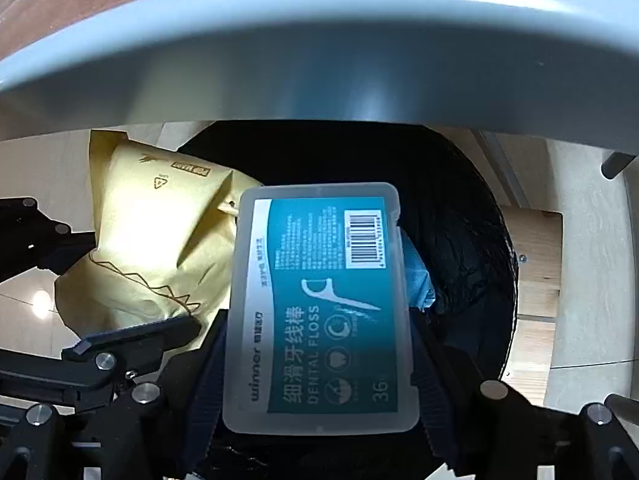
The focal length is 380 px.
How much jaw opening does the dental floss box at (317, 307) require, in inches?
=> Approximately 2.0 in.
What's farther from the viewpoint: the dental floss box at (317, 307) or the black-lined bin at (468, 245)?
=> The black-lined bin.
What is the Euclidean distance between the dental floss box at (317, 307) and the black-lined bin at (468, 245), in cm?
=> Approximately 10.1 cm.
